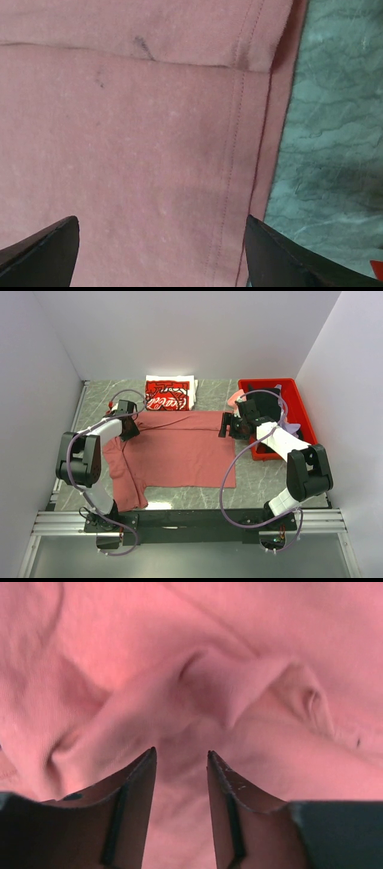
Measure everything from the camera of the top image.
Report the depth value at the hem at [238, 185]. No need to be exact. Don't use digits. -> twenty centimetres
Where's the hem at [238, 185] relative to the claw, left or right? -> right
